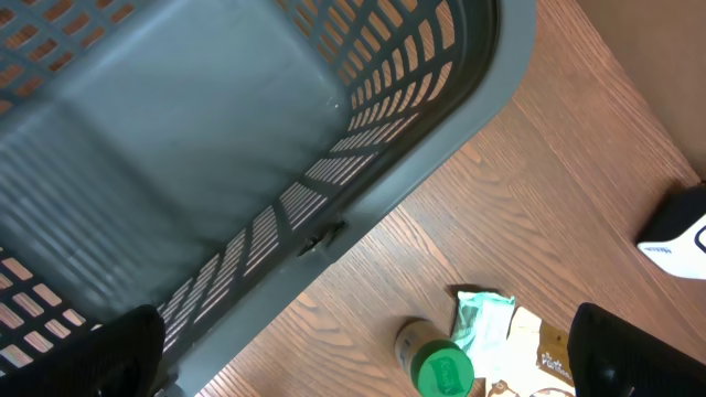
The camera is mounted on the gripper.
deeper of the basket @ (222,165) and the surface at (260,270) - the basket @ (222,165)
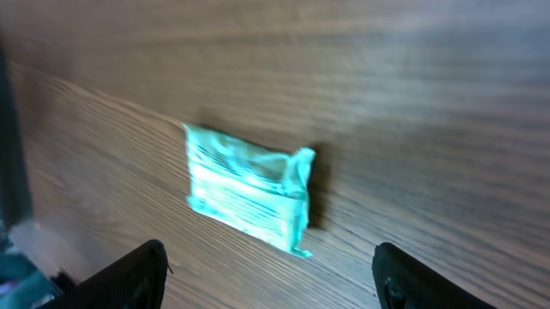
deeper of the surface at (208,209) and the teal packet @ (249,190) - the surface at (208,209)
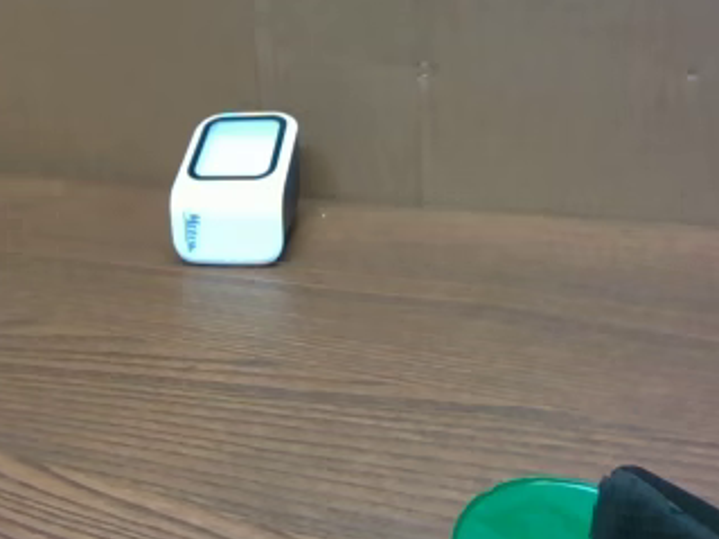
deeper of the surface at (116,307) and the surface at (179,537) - the surface at (116,307)
